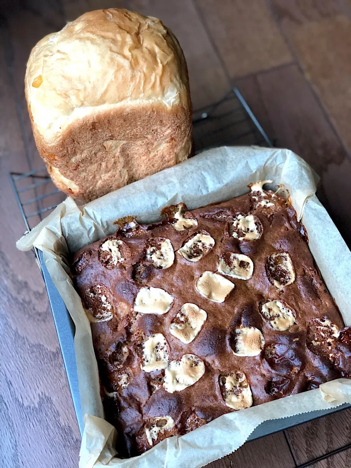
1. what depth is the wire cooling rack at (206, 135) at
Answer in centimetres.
58.9
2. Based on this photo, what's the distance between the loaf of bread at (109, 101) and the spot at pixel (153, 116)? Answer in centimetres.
3.6
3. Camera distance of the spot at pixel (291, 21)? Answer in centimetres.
66.9
